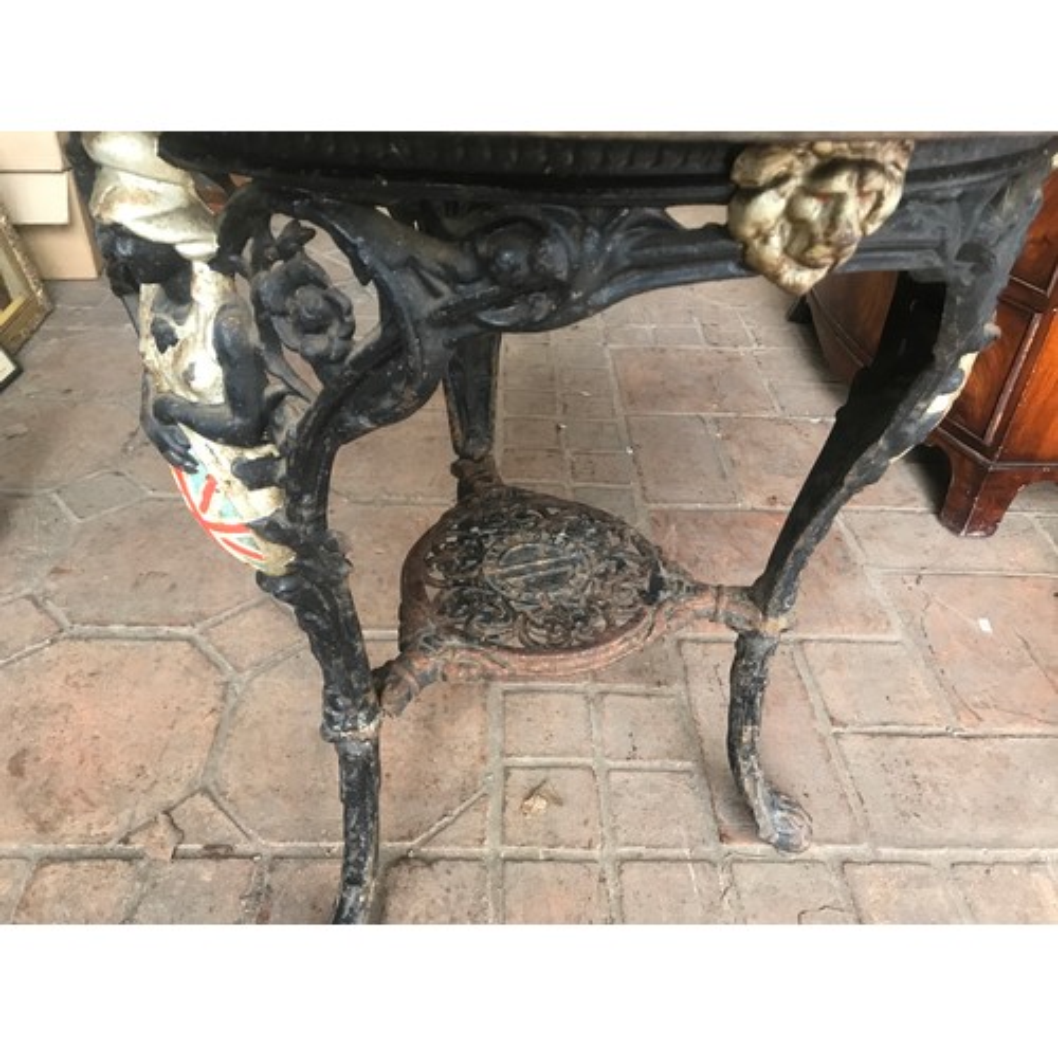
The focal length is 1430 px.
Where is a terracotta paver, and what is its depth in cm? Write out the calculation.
Pixel: (81, 891)
Edges: (20, 904), (138, 881)
Size in the image = √((138 − 20)² + (904 − 881)²) = 120 px
Real size ≈ 11.4 cm
Depth = focal length × real size ÷ size in the image = 1430 × 11.4 ÷ 120 = 135.8 cm
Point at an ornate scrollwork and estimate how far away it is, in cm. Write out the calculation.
Pixel: (534, 574)
Edges: (415, 570), (661, 580)
Size in the image = √((661 − 415)² + (580 − 570)²) = 246 px
Real size ≈ 23.5 cm
Depth = focal length × real size ÷ size in the image = 1430 × 23.5 ÷ 246 = 136.6 cm
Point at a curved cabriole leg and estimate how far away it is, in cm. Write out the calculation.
Pixel: (862, 458)
Edges: (735, 775), (1033, 172)
Size in the image = √((1033 − 735)² + (775 − 172)²) = 673 px
Real size ≈ 53.4 cm
Depth = focal length × real size ÷ size in the image = 1430 × 53.4 ÷ 673 = 113.5 cm
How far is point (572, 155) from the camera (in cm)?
83.6
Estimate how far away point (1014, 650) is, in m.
1.678
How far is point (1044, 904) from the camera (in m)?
1.387
